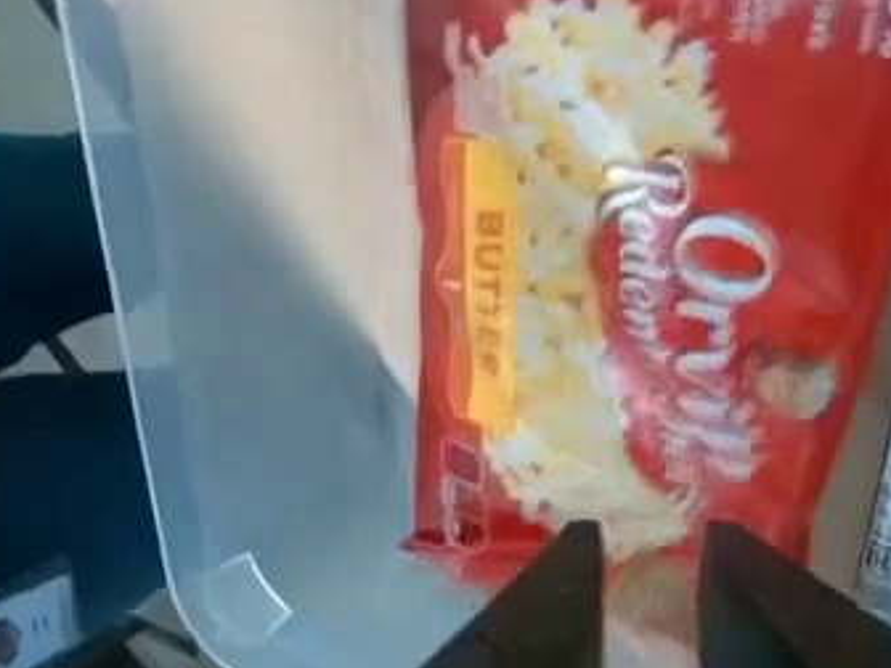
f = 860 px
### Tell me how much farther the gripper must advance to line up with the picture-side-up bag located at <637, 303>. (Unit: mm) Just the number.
63

